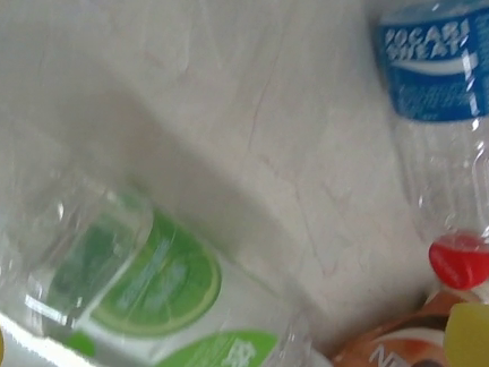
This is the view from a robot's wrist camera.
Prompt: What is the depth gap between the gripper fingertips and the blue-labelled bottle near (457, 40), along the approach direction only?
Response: 0.113m

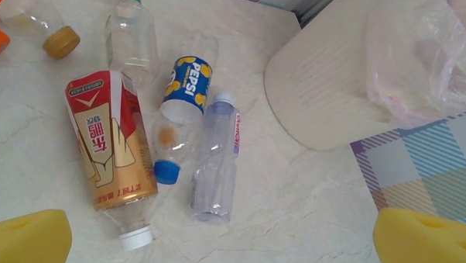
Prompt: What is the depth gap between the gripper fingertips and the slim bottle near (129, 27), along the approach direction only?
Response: 0.328m

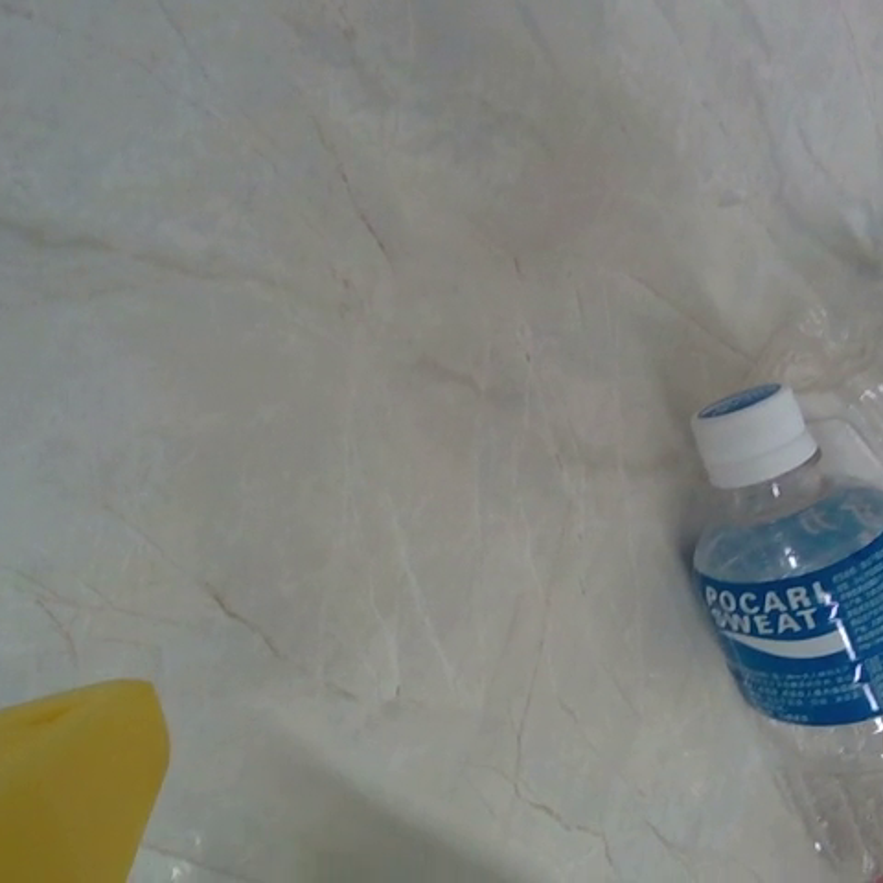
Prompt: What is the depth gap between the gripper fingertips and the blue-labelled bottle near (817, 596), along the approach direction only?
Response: 0.081m

